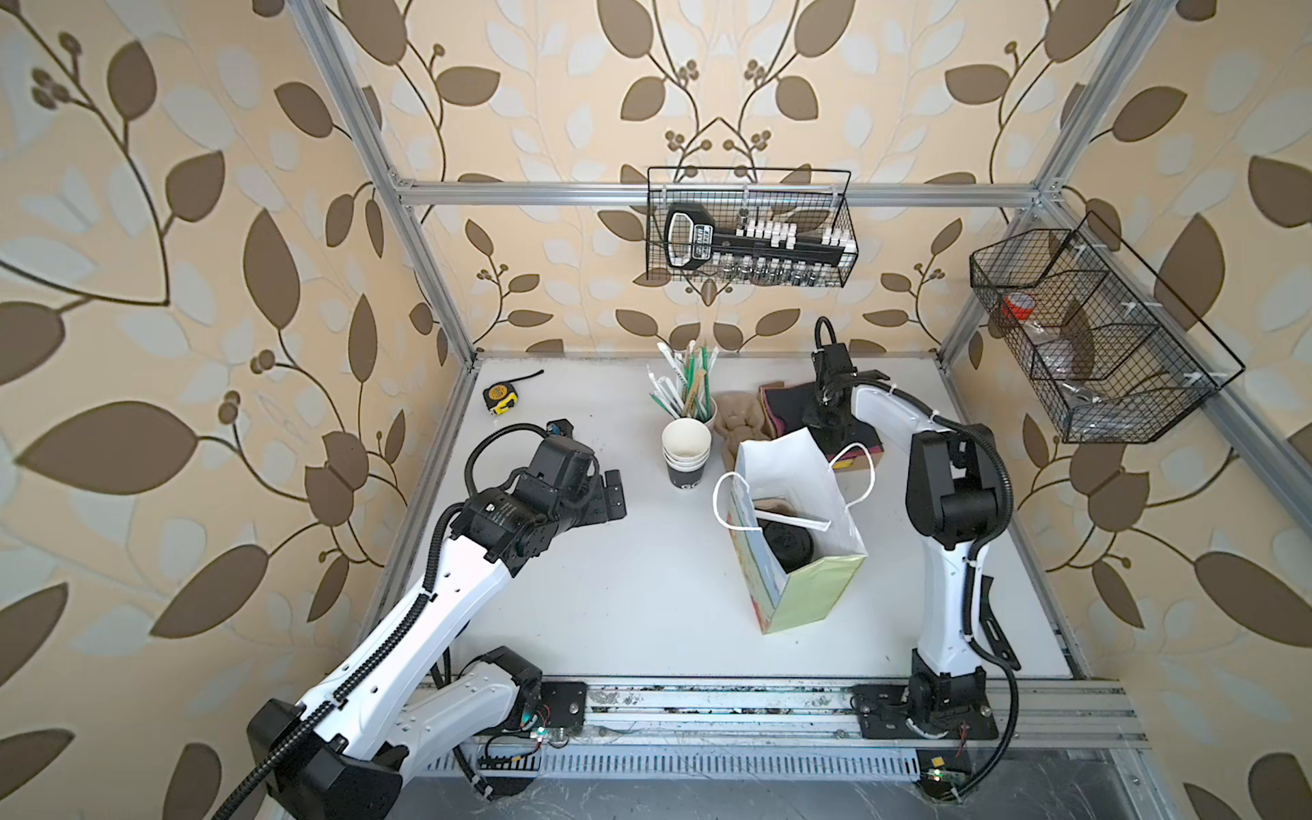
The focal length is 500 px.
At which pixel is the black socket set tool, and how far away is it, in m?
(692, 240), 0.858 m
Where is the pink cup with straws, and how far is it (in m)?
(691, 395), 0.934 m
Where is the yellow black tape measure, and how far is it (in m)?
(498, 398), 1.110 m
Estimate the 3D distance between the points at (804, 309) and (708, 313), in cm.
22.2
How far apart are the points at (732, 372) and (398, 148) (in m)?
0.807
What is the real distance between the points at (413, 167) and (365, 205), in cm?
11.1
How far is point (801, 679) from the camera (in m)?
0.787
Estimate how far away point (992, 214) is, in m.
0.981
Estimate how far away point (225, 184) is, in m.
0.613
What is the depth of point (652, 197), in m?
0.916
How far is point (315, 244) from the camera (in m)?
0.767
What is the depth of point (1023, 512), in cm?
100.7
